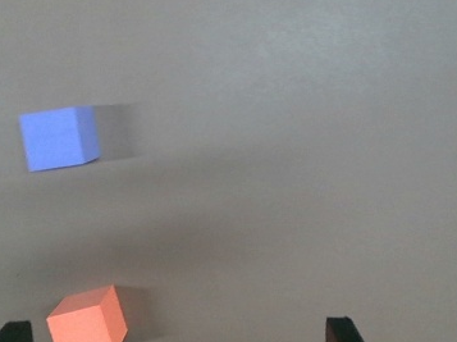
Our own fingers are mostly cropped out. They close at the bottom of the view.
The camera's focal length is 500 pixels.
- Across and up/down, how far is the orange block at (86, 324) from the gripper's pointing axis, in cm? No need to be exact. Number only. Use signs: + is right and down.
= (-12, 17)
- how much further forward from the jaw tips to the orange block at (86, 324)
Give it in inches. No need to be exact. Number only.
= 14
